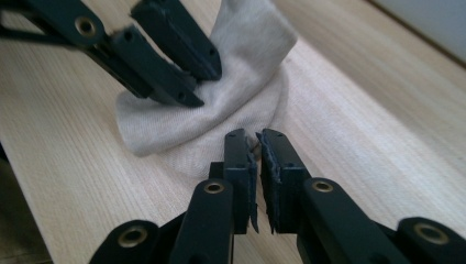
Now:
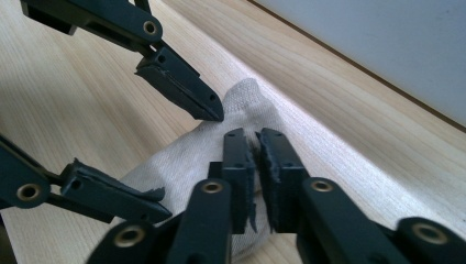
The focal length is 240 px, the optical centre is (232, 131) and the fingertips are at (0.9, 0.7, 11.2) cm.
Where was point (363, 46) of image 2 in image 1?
out of view
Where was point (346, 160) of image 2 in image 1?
[352, 98]
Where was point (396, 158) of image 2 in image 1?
[401, 98]
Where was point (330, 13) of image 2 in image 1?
out of view
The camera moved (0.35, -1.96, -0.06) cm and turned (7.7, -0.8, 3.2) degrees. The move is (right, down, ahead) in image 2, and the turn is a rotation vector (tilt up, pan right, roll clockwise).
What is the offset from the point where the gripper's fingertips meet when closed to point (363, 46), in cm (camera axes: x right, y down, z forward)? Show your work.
Match in image 1: out of view, so can't triangulate
Estimated depth: about 13.2 cm
Right of the camera = (x - centre x) * depth / focal length = (363 - 232) * 13.2 / 240 = 7.2 cm
Down from the camera = (y - centre y) * depth / focal length = (46 - 131) * 13.2 / 240 = -4.7 cm
Offset = (right, down, depth) - fingertips = (7.2, -4.7, 13.2) - (0.9, 0.7, 11.2) = (6.3, -5.4, 2.0) cm
Would closing now pinch that exact spot? no
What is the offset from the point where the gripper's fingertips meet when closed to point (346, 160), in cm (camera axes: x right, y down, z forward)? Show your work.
Match in image 1: (352, 98)
Lens distortion: small
With the camera's turn undone = (352, 98) rotated by (-7.7, 0.8, -3.2) degrees = (354, 124)
Shift in y = 124 - 160 = -36 px
Pixels from centre = 124 - 131 = -7 px
Depth = (focal length * move down - pixels from centre * move ahead) / shift = (240 * (-1.96) - (-7) * (-0.06)) / (-36) = (-470.4 - 0.42) / (-36) = -470.82 / (-36) = 13.1 cm
Right of the camera = (x - centre x) * depth / focal length = (346 - 232) * 13.1 / 240 = 6.2 cm
Down from the camera = (y - centre y) * depth / focal length = (160 - 131) * 13.1 / 240 = 1.6 cm
Offset = (right, down, depth) - fingertips = (6.2, 1.6, 13.1) - (0.9, 0.7, 11.2) = (5.3, 0.9, 1.9) cm
Would closing now pinch that exact spot? no
